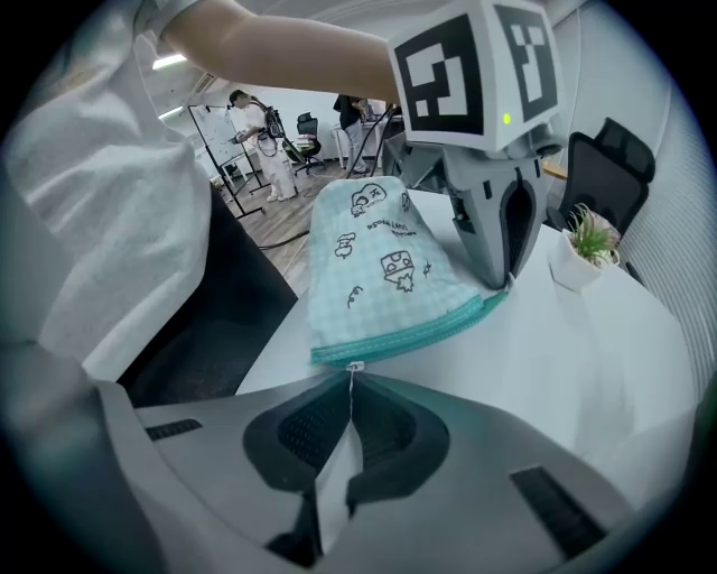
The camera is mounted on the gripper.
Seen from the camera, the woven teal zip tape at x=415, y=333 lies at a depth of 10.3 cm.
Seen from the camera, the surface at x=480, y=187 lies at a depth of 7.8 cm.
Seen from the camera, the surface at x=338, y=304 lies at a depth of 11.2 cm.
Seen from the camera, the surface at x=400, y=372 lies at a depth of 10.9 cm.
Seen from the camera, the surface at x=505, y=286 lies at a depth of 12.4 cm.
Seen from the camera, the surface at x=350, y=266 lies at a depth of 11.8 cm.
